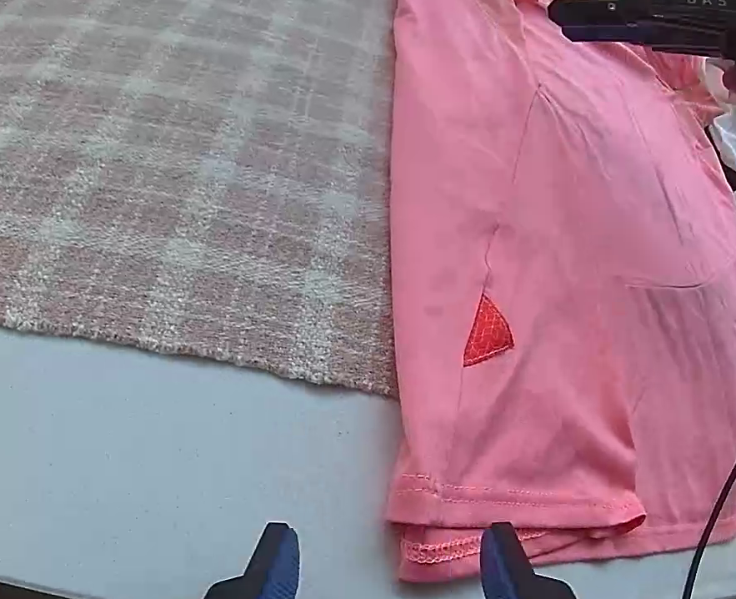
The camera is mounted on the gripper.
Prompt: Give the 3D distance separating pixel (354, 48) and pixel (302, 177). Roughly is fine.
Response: 5 in.

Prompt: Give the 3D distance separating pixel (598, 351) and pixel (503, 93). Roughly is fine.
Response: 7 in.

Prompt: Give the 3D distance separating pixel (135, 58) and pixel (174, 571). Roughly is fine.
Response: 9 in.

